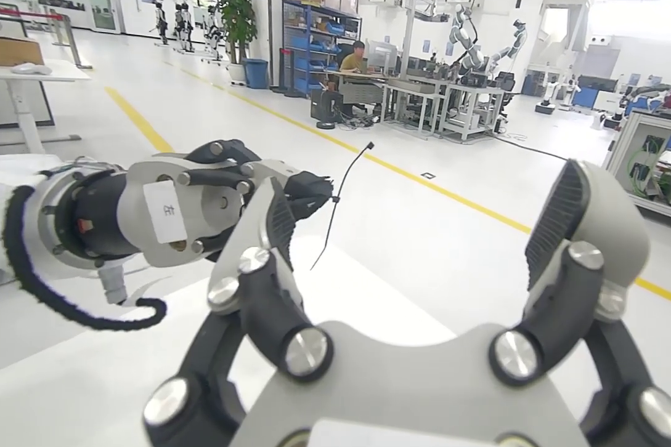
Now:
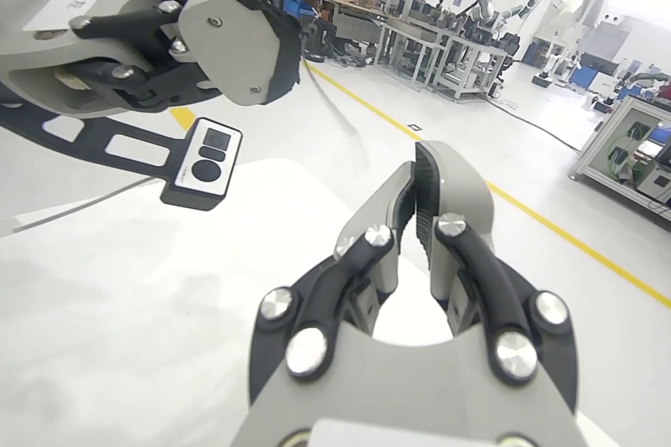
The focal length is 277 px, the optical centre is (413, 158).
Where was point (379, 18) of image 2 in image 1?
[380, 80]
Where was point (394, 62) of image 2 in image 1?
[399, 116]
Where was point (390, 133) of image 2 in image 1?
[405, 185]
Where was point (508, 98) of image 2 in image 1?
[514, 131]
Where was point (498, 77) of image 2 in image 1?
[501, 113]
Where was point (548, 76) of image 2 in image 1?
[550, 103]
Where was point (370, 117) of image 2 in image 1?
[383, 173]
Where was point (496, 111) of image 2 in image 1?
[505, 146]
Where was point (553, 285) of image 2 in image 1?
hidden
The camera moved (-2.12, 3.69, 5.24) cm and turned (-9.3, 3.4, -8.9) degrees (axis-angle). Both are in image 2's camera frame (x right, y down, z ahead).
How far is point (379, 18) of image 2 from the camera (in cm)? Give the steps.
In image 1: (380, 80)
Lens distortion: small
Without the rotation = (380, 80) rotated by (9.3, -3.4, 8.9) degrees = (378, 22)
Disparity in y = 22 - 18 = 4 px, too small to triangulate
Depth ≈ 384.4 cm
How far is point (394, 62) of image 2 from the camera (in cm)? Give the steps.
In image 1: (399, 116)
Lens distortion: small
Without the rotation = (399, 116) rotated by (9.3, -3.4, 8.9) degrees = (392, 65)
Disparity in y = 65 - 62 = 3 px, too small to triangulate
Depth ≈ 422.0 cm
